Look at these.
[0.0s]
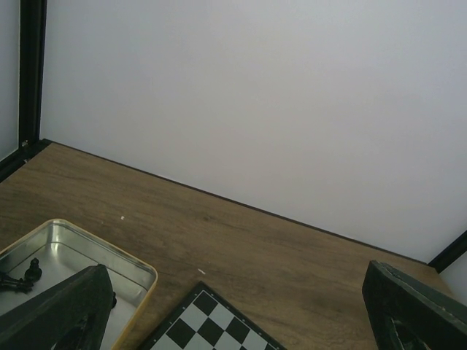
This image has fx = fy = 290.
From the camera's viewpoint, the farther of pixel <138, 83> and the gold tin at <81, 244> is pixel <138, 83>.
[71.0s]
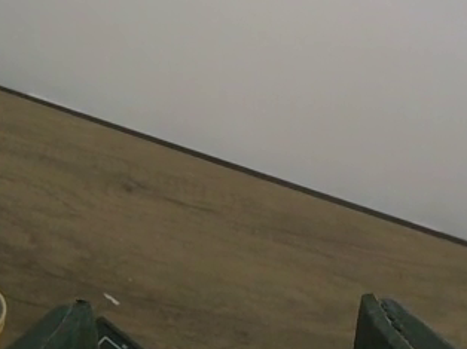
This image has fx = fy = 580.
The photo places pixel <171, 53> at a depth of 25.8 inches.
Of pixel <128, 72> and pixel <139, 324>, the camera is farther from pixel <128, 72>.
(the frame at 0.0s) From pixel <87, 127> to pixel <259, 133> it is 15.5 inches.
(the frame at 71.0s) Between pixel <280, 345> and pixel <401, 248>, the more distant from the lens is pixel <401, 248>.
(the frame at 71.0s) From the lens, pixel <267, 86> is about 27.0 inches away.
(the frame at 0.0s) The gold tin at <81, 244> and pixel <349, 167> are 23.9 inches apart.
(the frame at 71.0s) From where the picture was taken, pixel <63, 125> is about 25.4 inches away.
